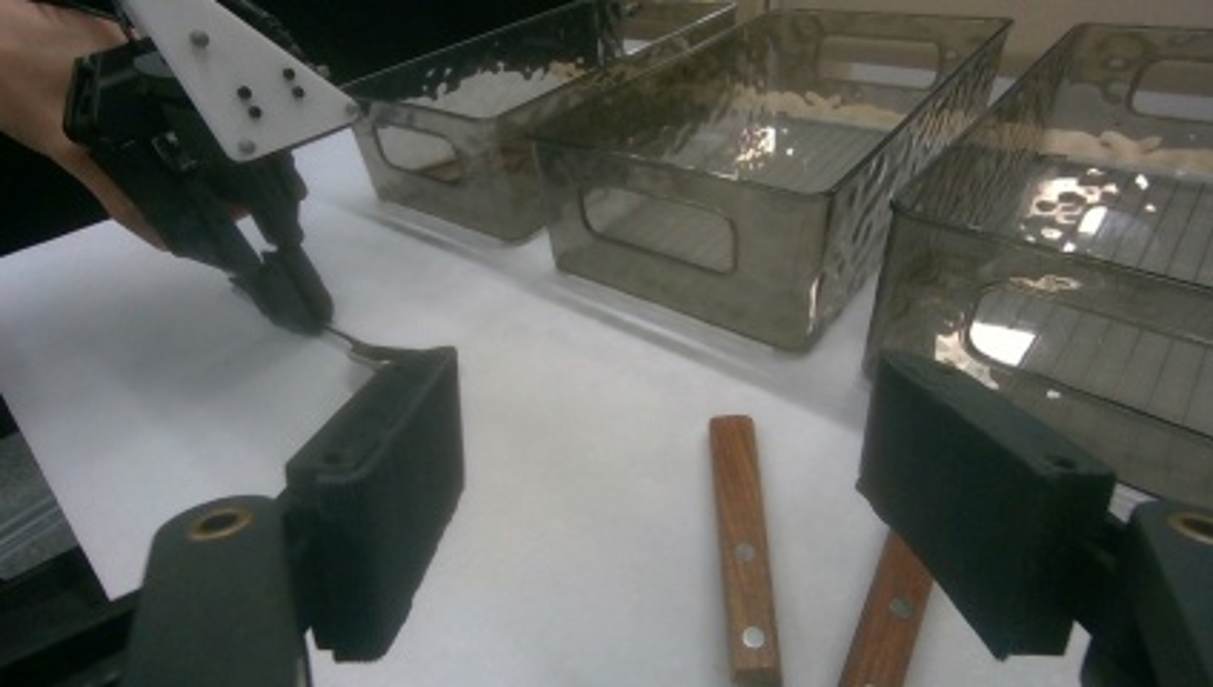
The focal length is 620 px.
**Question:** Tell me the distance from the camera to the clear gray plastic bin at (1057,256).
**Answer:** 7 in.

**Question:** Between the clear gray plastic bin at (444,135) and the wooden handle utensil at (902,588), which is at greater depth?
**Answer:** The clear gray plastic bin.

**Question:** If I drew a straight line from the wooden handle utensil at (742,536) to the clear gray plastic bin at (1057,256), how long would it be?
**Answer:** 5 in.

